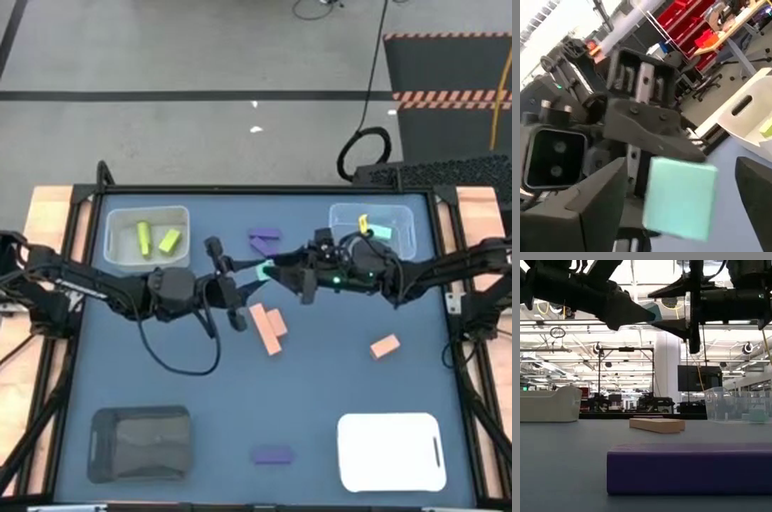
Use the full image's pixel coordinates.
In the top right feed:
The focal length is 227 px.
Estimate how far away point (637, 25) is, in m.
3.844
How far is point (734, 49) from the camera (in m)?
2.456
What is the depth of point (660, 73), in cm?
20.3
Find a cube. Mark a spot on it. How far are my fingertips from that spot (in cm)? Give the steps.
Where the fingertips would meet: pixel (680, 165), depth: about 10.9 cm
Cube: pixel (678, 199), depth: about 9.8 cm
Forward = object depth - fingertip depth = 9.8 - 10.9 = -1.1 cm
Right of the fingertips: about -0.2 cm
Down from the fingertips: about 1.3 cm
Total distance = sqrt(forward^2 + right^2 + down^2) = sqrt((-1.1)^2 + (-0.2)^2 + 1.3^2) = 1.7 cm
